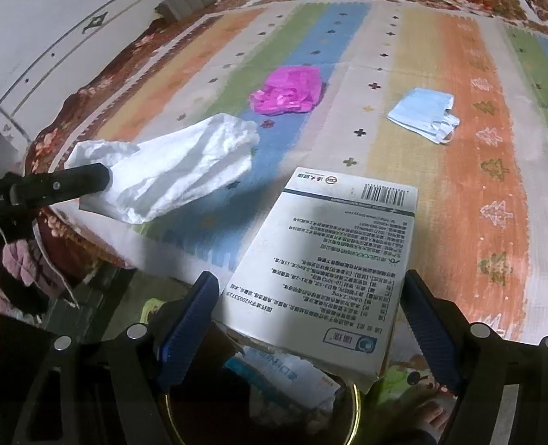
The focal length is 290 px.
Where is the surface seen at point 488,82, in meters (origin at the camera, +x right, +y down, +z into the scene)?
(0.381, -0.250, 0.357)

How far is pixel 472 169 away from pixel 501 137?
0.10 metres

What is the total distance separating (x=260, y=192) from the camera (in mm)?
355

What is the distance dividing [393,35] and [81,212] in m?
0.77

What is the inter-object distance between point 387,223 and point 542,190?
1.030ft

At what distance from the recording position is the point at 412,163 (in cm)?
31.7

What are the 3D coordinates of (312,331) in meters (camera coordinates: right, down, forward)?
(0.013, 0.040, 0.097)

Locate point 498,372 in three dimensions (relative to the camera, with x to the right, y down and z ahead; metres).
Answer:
(0.055, 0.041, 0.048)

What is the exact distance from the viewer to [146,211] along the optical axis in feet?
0.58

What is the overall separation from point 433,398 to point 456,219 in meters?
0.36

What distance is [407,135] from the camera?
13.46 inches

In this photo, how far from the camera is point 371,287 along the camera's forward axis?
0.340 feet

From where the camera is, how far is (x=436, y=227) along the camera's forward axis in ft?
0.88

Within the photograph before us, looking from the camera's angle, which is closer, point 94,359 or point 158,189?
point 94,359

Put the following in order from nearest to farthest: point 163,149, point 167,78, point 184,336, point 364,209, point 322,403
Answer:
point 184,336 → point 364,209 → point 163,149 → point 322,403 → point 167,78

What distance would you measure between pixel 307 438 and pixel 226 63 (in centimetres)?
77.7

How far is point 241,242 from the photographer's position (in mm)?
326

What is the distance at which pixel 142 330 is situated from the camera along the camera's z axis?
78 millimetres

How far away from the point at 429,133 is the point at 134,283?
1120 mm

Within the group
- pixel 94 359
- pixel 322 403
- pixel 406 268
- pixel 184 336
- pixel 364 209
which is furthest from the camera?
pixel 322 403

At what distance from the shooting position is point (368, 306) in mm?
99

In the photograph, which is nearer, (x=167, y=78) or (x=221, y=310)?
(x=221, y=310)

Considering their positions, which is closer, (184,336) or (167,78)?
(184,336)
